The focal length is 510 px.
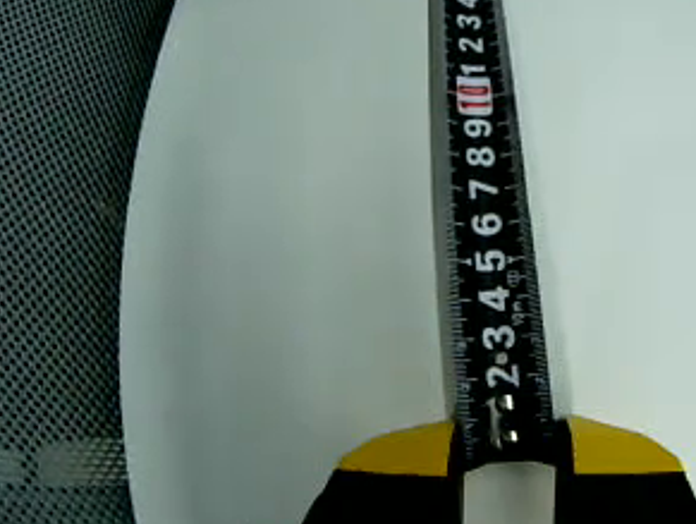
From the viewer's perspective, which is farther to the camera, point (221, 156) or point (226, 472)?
point (221, 156)

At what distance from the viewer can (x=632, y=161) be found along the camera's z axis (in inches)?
5.17

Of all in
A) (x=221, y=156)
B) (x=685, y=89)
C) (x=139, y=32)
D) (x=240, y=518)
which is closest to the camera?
(x=685, y=89)

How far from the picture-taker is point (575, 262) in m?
0.132

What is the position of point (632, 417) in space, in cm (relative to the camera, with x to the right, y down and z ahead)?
(7.4, 4.6, 12.0)

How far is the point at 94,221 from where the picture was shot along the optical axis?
0.659ft

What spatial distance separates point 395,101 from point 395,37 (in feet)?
0.088

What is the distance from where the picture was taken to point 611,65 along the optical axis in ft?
0.454

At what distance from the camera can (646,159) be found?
130 millimetres

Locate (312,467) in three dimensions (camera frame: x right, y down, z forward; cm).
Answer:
(-1.4, 6.2, 14.7)

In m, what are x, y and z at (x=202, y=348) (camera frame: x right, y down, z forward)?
(-0.050, 0.030, 0.166)

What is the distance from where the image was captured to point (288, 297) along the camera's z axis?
15.9 centimetres

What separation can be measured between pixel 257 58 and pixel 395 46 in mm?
56

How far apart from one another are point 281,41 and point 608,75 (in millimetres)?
122

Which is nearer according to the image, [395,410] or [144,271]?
[395,410]

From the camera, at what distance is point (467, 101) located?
0.452ft

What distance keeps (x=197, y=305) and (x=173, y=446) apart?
5.1 centimetres

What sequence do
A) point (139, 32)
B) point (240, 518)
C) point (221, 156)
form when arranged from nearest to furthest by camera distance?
point (240, 518) < point (221, 156) < point (139, 32)

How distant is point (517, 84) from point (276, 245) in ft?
0.307

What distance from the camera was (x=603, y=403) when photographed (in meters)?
0.123

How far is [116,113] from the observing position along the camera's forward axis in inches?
8.37

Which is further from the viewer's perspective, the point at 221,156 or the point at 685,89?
the point at 221,156

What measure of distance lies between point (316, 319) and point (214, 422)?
2.04 inches
